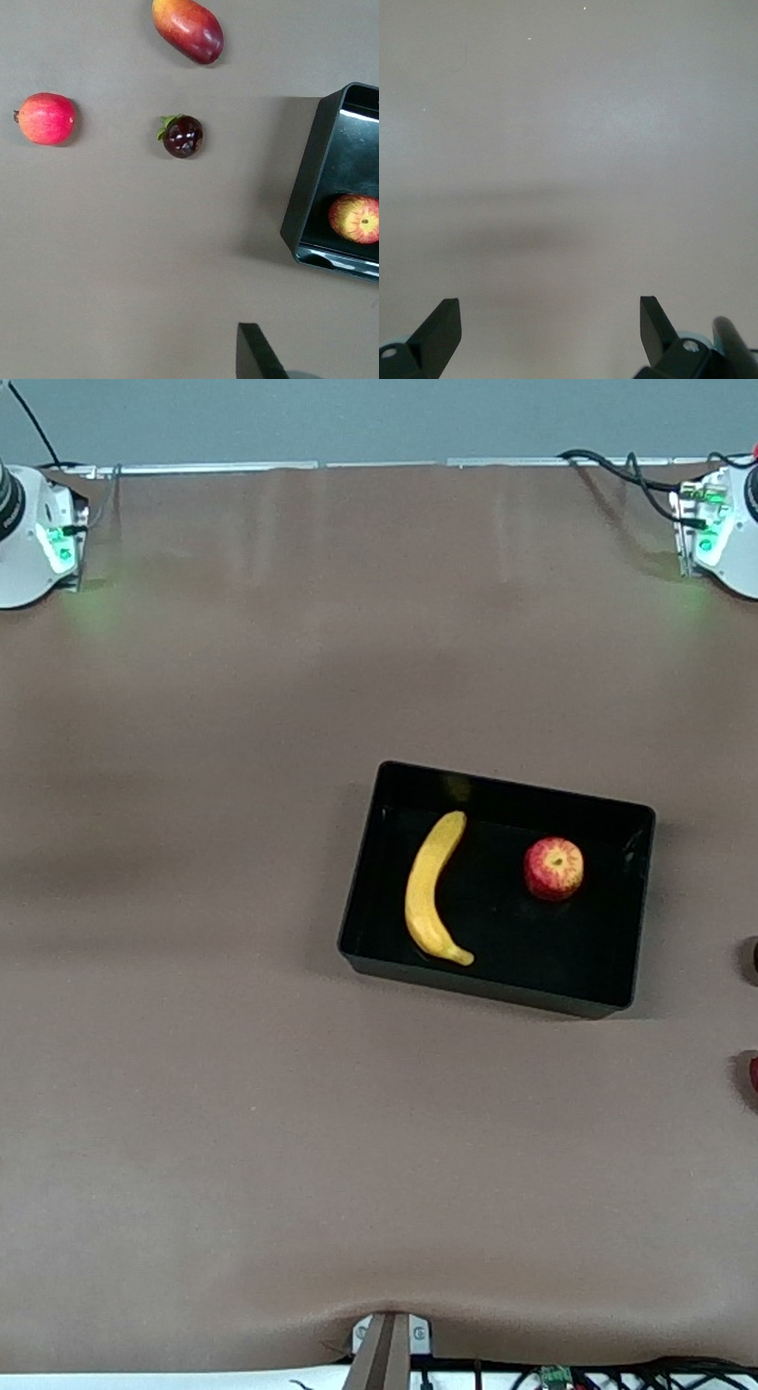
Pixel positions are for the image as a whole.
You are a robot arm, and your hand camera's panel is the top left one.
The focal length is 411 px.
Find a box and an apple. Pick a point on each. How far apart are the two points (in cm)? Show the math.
Box: pixel (309, 197), depth ≈ 53.7 cm
Apple: pixel (359, 218), depth ≈ 56.1 cm
Difference across the image ≈ 8.6 cm
Depth difference = 56.1 − 53.7 = 2.4 cm
Straight-line distance = √(difference across the image² + depth difference²) = √(8.6² + 2.4²) = 8.9 cm
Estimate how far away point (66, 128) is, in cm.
58.2
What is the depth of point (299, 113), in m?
0.61
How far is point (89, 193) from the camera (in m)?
0.64
